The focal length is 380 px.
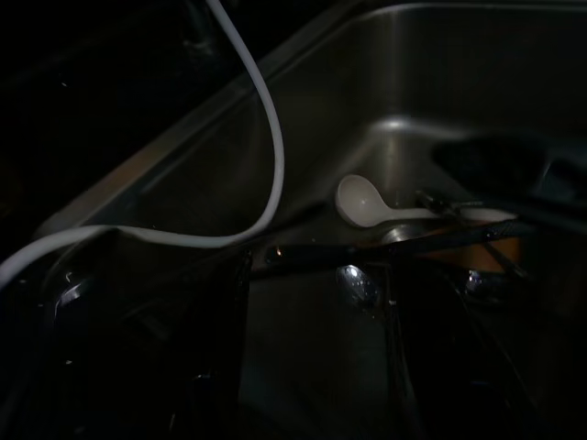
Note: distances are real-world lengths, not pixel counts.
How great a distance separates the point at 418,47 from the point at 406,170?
0.17 m

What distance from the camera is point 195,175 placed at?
35.8 cm

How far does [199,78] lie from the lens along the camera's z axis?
37.5 cm

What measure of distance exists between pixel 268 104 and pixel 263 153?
5.8cm

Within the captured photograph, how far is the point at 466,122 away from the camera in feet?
1.74

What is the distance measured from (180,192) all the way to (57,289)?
0.15m

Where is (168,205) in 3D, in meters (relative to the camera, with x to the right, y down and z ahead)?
(-0.116, -0.010, 0.338)

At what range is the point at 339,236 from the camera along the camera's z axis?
493mm

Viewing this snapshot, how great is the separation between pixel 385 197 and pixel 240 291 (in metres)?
0.45

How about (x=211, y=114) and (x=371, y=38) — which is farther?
(x=371, y=38)

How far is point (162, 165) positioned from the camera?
0.33m

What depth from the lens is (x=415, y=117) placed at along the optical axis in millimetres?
559

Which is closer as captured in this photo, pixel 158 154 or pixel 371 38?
pixel 158 154

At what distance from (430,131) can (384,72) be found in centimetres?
11.0

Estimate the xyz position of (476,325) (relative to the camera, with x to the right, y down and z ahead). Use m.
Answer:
(0.035, 0.021, 0.072)

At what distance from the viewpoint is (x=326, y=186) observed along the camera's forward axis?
530 mm

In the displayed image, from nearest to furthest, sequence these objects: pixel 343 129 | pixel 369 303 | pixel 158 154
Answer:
pixel 158 154, pixel 369 303, pixel 343 129

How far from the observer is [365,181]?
1.685 feet

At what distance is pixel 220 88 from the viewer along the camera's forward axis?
14.66 inches

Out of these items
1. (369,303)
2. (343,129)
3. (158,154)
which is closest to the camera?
(158,154)

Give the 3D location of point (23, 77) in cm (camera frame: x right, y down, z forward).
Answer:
(-22.5, -11.5, 30.8)

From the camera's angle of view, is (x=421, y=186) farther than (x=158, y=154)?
Yes

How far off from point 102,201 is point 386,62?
1.344 ft
